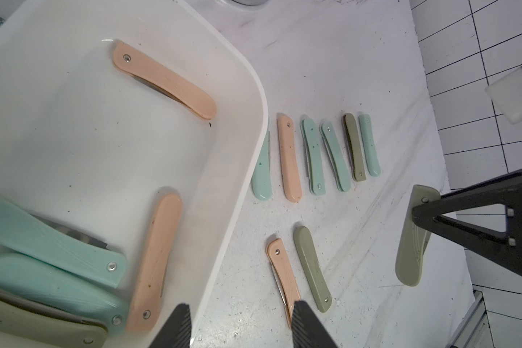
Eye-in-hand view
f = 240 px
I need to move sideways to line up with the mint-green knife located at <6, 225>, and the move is 5.6in left.
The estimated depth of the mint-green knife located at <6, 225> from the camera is 6.1in.
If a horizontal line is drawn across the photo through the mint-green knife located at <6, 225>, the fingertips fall below it.
